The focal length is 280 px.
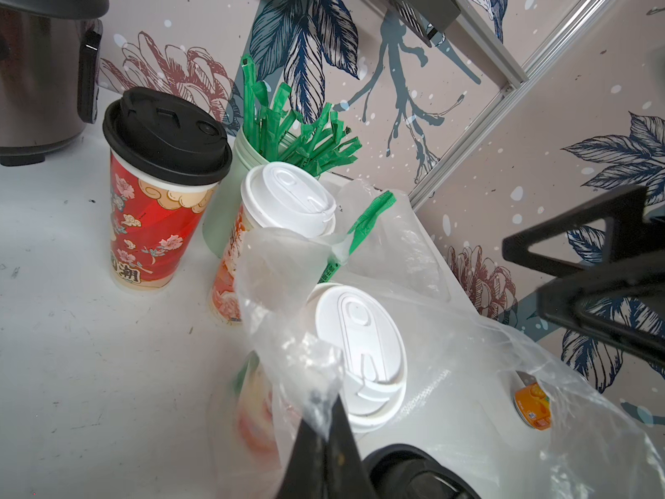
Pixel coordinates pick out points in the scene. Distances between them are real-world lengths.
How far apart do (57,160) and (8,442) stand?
292 mm

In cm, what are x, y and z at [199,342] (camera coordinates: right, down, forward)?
(-14.4, 9.3, 29.8)

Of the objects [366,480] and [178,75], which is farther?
[178,75]

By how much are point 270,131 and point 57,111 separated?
0.235 metres

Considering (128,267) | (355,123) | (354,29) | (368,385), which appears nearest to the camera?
(368,385)

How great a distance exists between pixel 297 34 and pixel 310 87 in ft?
0.328

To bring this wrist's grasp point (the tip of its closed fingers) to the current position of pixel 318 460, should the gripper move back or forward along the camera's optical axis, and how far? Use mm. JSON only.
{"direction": "back", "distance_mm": 29}

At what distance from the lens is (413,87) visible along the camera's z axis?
0.702 metres

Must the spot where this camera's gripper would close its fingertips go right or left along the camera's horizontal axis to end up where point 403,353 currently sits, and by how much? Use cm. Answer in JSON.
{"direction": "right", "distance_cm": 5.1}

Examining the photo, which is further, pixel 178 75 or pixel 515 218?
pixel 515 218

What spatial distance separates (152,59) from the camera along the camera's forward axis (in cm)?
48.5

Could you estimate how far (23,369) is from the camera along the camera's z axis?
209mm

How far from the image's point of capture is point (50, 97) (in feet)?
0.885

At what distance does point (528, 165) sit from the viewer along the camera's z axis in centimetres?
71.6

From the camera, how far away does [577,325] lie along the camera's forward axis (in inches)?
5.19

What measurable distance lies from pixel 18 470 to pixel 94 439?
0.040 metres

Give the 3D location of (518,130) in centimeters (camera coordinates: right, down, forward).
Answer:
(48.5, -29.2, 75.1)

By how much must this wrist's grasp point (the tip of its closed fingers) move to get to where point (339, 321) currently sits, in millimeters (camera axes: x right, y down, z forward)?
(8, -7, 80)

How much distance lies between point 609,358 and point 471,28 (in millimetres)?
678

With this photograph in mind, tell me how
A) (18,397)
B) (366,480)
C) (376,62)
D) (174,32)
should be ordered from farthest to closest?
(376,62) > (174,32) > (18,397) > (366,480)

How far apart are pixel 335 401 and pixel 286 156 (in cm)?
31.1

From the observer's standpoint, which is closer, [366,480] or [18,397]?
[366,480]

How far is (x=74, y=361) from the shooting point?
0.752ft

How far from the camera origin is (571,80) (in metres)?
0.671

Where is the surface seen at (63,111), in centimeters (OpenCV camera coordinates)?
(-29.5, -14.1, 29.1)

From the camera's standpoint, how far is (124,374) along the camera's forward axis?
0.800ft

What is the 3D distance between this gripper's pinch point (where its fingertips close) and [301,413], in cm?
1.6
